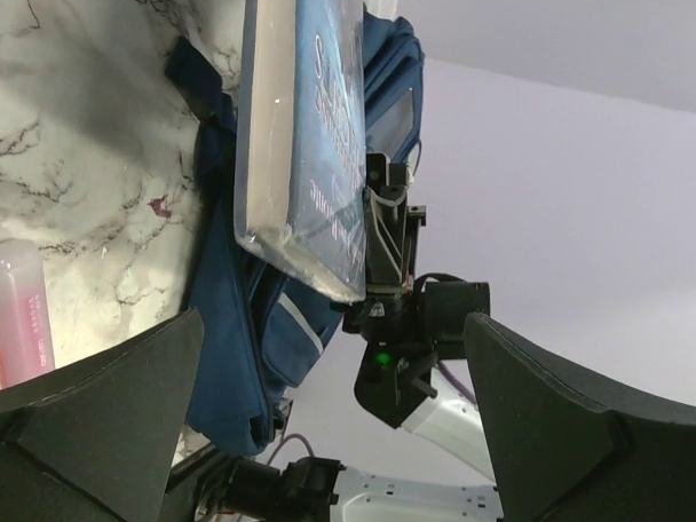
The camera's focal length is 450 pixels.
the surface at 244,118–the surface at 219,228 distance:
212 mm
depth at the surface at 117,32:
208 mm
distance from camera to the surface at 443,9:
763 mm
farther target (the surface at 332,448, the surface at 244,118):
the surface at 332,448
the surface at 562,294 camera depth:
844 mm
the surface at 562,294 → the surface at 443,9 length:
557 mm
